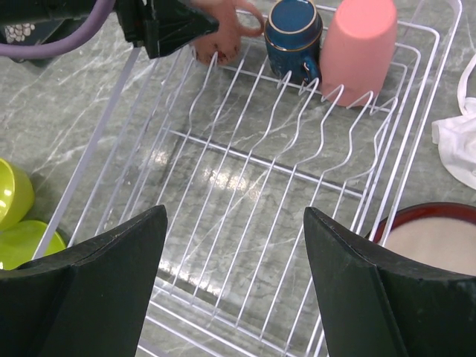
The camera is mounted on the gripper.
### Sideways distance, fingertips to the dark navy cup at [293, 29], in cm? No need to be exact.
Right by 6 cm

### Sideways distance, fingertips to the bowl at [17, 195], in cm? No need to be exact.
Left by 31 cm

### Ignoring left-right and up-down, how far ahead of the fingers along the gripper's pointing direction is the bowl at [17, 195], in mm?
151 mm

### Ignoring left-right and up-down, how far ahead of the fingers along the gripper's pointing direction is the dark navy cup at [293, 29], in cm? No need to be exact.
23 cm

